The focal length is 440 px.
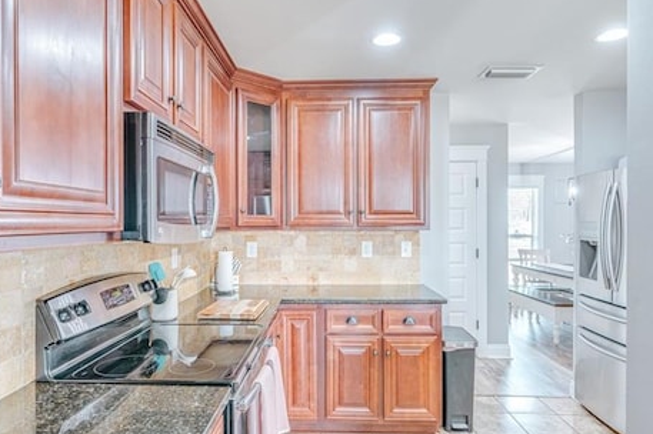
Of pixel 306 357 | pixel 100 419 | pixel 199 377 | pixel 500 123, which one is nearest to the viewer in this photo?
pixel 100 419

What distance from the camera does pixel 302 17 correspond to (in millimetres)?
2224

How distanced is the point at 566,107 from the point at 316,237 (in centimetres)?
258

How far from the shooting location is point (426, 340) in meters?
2.80

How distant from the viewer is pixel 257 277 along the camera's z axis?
3.38 meters

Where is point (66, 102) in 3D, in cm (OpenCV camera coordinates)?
(-60, -26, 100)

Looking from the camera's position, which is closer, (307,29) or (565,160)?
(307,29)

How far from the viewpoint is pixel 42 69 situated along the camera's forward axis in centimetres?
91

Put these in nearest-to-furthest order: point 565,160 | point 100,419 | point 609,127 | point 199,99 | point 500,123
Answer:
point 100,419 → point 199,99 → point 609,127 → point 500,123 → point 565,160

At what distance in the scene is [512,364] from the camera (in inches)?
172

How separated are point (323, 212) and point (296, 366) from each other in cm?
107

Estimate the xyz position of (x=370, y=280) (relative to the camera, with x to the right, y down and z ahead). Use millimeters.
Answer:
(337, 496, 3394)

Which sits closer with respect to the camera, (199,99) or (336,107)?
(199,99)

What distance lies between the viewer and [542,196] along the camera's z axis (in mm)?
8099

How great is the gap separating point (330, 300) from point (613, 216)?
191 centimetres

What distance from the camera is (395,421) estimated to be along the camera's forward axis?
2.79m

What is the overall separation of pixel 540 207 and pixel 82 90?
27.3 feet

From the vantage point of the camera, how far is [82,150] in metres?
1.06

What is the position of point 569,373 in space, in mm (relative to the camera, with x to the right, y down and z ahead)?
(2262, 1468, 4135)

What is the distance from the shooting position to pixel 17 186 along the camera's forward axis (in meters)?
0.81

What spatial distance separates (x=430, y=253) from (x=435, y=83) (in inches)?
49.5

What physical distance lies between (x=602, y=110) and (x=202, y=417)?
3.75 metres

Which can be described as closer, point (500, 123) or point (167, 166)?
point (167, 166)
